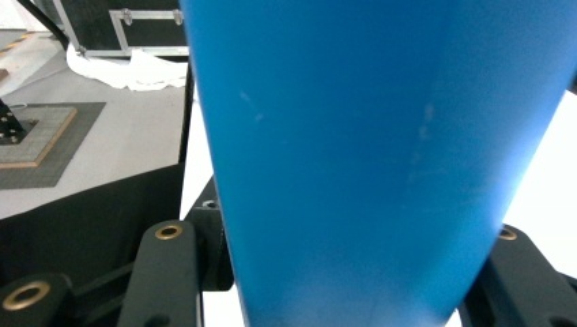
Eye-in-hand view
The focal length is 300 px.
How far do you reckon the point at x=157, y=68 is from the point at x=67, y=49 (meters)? roughly 0.624 m
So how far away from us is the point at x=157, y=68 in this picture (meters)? roughly 1.686 m
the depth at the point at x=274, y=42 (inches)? roughly 1.4 in
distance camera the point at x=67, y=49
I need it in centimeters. roughly 178.9 cm
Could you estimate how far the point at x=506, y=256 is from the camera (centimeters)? roughly 6.6 cm
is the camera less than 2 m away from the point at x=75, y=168 yes
